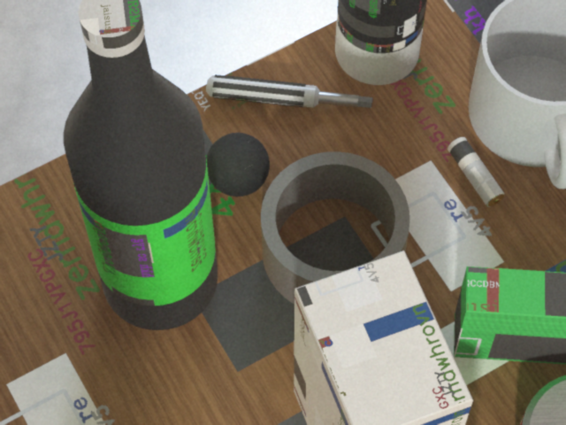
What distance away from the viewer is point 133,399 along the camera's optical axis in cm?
92.0

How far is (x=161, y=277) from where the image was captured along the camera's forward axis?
0.871 metres

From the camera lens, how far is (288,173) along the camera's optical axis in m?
0.938

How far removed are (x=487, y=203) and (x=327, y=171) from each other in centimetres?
11.2

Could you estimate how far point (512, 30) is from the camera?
997 mm

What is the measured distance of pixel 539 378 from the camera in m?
0.925

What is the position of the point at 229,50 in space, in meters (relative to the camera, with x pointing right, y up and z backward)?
(-0.073, 0.220, -1.989)

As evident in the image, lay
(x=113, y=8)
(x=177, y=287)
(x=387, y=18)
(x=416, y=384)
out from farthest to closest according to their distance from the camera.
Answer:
(x=387, y=18) > (x=177, y=287) > (x=416, y=384) > (x=113, y=8)

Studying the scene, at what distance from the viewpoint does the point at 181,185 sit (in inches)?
31.06

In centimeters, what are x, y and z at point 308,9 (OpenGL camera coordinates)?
(3.5, 28.1, -202.0)

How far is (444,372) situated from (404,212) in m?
0.187

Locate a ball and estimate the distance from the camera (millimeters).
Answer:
[238, 164], 950 millimeters

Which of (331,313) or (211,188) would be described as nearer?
(331,313)

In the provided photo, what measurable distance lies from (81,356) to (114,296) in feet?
0.161

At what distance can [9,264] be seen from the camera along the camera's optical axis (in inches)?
37.91

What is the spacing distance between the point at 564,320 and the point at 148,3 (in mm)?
1260

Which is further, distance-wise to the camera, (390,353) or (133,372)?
(133,372)

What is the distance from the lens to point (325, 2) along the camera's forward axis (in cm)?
202.5
